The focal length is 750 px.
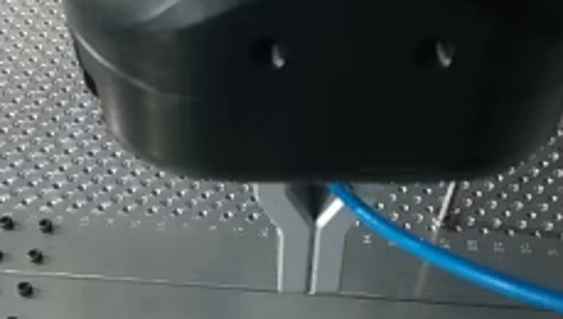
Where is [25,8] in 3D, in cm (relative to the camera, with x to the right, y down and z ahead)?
(-26.1, -15.3, 77.5)

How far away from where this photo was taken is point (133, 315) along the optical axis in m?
0.511

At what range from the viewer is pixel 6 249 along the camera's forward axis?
548 millimetres

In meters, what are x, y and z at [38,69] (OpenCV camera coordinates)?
(-0.228, -0.084, 0.705)

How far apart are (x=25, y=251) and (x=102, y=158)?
111mm

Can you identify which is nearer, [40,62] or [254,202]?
[254,202]

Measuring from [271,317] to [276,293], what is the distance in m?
0.022

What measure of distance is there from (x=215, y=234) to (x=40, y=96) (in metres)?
0.228

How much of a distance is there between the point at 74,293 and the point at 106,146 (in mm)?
155

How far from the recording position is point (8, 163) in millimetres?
614

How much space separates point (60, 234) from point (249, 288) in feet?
0.501

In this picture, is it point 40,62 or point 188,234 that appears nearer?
point 188,234

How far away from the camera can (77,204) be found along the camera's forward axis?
1.917ft

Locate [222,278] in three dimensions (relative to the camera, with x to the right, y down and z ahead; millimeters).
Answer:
(-43, 87, 538)

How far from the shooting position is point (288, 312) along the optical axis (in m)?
0.520

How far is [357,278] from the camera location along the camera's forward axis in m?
0.546

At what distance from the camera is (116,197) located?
592 millimetres

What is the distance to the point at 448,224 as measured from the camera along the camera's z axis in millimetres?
589

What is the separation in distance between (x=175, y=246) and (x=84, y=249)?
6.8 cm

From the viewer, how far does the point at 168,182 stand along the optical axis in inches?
23.93
